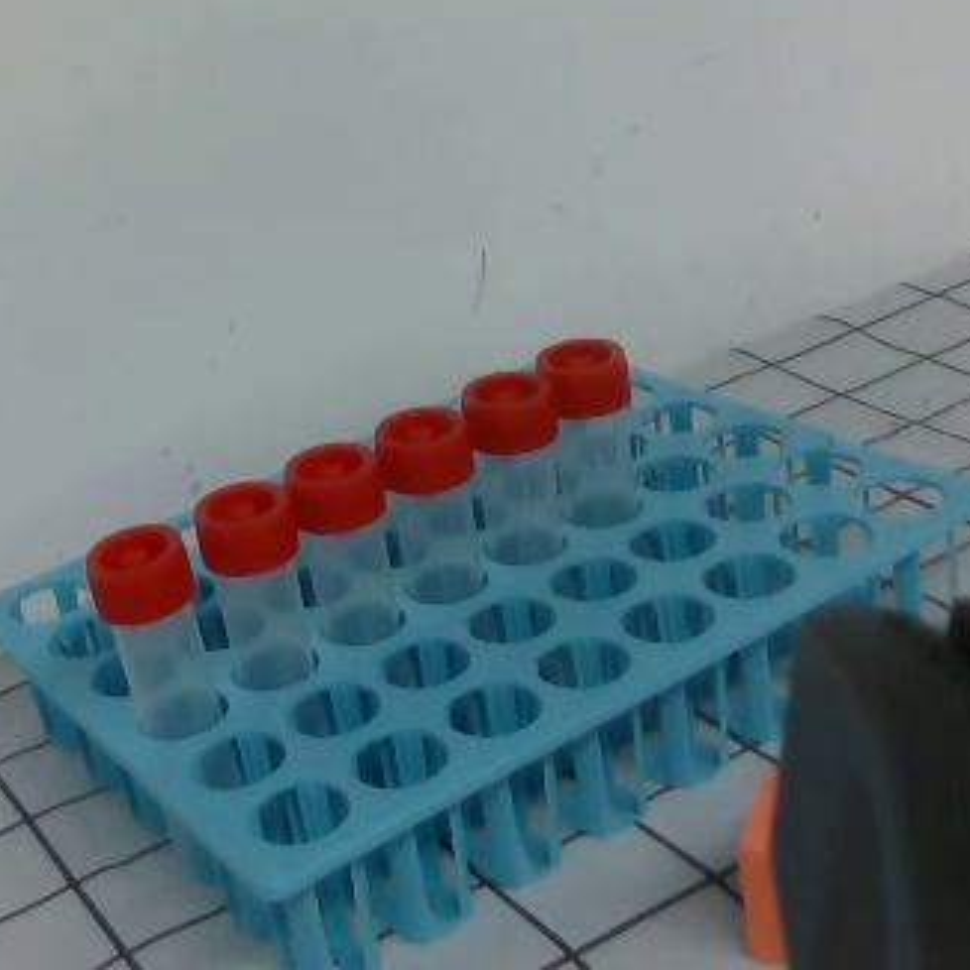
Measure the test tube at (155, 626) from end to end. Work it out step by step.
Physical span: about 6.3 cm
Opposite edges: (127, 531), (187, 734)
Apparent span = sqrt((187 - 127)^2 + (734 - 531)^2) = 212 px
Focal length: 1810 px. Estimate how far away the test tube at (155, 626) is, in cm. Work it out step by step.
Depth = focal length * physical span / apparent span = 1810 * 6.3 / 212 = 53.8 cm
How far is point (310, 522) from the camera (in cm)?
53.3
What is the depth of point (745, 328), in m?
0.83
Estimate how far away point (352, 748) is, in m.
0.50
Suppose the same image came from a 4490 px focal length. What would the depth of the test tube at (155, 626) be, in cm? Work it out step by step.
Depth = focal length * physical span / apparent span = 4490 * 6.3 / 212 = 133.4 cm
